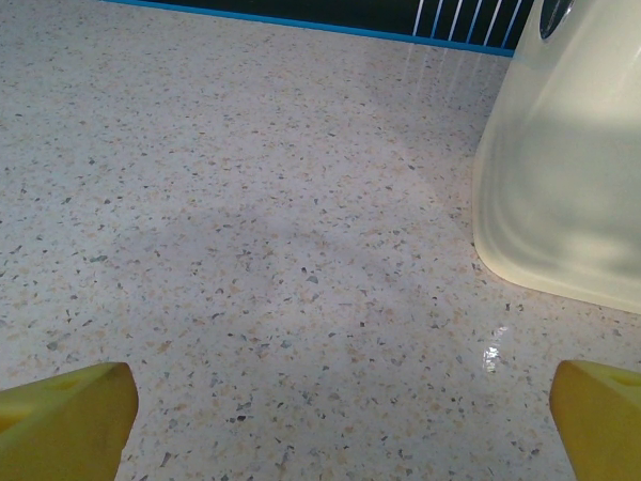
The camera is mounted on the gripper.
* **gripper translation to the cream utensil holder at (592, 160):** 9.3 cm right, 2.7 cm up and 8.0 cm forward.
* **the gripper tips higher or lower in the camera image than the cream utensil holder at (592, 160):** Lower.
